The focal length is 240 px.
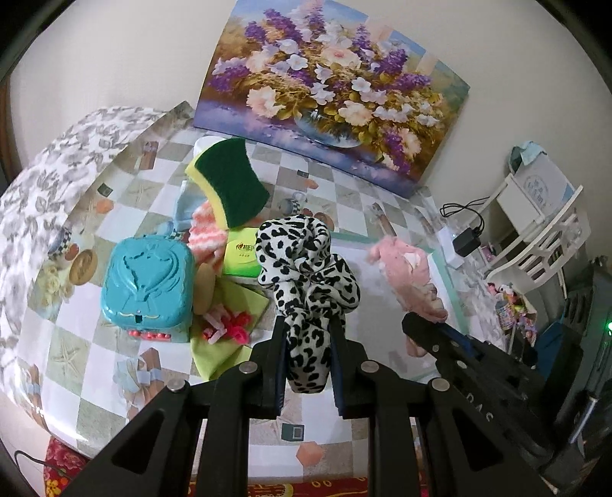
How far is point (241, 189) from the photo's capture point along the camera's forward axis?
246mm

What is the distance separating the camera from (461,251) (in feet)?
1.575

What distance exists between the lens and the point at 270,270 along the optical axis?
0.117 metres

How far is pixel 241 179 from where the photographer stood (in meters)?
0.245

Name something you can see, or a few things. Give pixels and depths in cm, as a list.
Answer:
- teal plastic case (147, 283): 14.9 cm
- lime cloth (213, 358): 20.4 cm
- pink scrunchie (406, 272): 15.2 cm
- tray (444, 275): 41.5 cm
- black-and-white leopard-print scrunchie (306, 268): 11.9 cm

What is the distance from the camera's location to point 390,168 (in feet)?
1.740

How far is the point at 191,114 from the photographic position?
0.452 meters

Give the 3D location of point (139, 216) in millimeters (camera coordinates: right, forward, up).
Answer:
(-234, 267, 65)

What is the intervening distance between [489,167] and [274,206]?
728 millimetres

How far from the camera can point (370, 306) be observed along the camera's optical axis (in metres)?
0.327

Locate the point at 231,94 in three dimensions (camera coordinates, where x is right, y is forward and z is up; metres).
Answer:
(-0.157, 0.392, 0.364)

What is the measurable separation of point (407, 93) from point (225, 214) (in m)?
0.493

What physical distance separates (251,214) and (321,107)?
1.127ft

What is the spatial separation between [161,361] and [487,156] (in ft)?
3.028

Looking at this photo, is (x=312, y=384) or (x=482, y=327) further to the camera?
(x=482, y=327)

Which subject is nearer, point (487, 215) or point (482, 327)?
point (482, 327)

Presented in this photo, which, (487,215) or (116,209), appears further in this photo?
(487,215)

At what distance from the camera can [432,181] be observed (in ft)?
2.113
